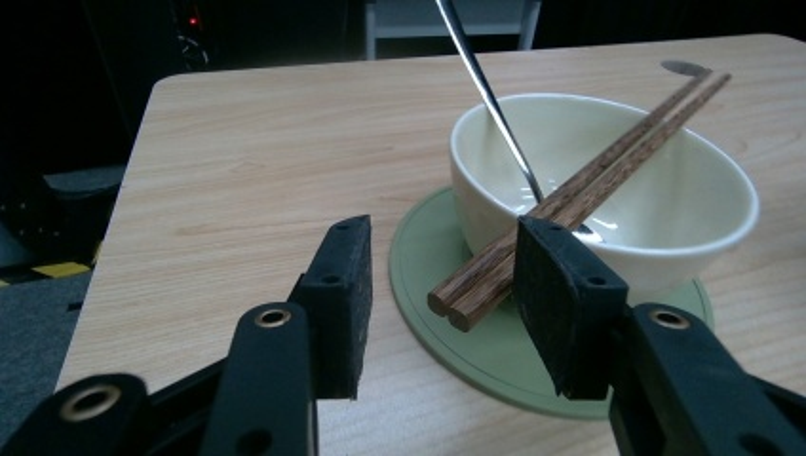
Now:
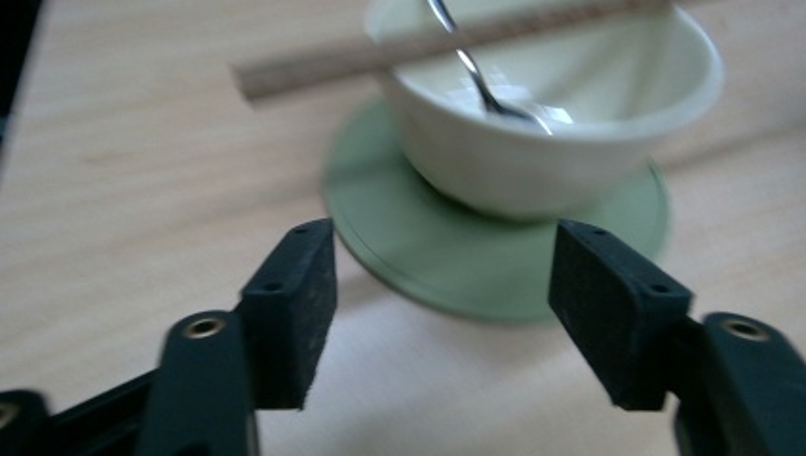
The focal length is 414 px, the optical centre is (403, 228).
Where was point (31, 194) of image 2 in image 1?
[133, 260]
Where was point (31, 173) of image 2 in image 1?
[134, 241]
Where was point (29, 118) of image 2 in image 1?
[134, 191]
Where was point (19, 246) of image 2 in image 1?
[122, 306]
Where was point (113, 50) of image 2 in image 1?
[206, 136]
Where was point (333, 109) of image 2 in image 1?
[398, 202]
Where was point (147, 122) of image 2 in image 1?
[234, 202]
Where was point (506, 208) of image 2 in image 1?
hidden
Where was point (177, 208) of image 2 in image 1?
[260, 282]
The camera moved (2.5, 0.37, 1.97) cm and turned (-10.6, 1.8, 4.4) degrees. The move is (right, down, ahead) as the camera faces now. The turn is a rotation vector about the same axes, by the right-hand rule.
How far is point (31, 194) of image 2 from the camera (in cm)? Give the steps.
In image 1: (133, 260)
Lens distortion: small
Corrected for the turn = (133, 260) rotated by (10.6, -1.8, -4.4) degrees = (115, 205)
Parallax in x = 115 - 31 = 84 px
Pixels from centre = 115 - 403 = -288 px
Depth = (focal length * move right - pixels from centre * move ahead) / parallax = (414 * 2.5 - (-288) * 1.97) / 84 = (1035 - (-567.36)) / 84 = 1602.36 / 84 = 19.1 cm
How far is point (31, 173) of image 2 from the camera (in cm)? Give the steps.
In image 1: (134, 241)
Lens distortion: small
Corrected for the turn = (134, 241) rotated by (10.6, -1.8, -4.4) degrees = (112, 185)
Parallax in x = 112 - 31 = 81 px
Pixels from centre = 112 - 403 = -291 px
Depth = (focal length * move right - pixels from centre * move ahead) / parallax = (414 * 2.5 - (-291) * 1.97) / 81 = (1035 - (-573.27)) / 81 = 1608.27 / 81 = 19.9 cm
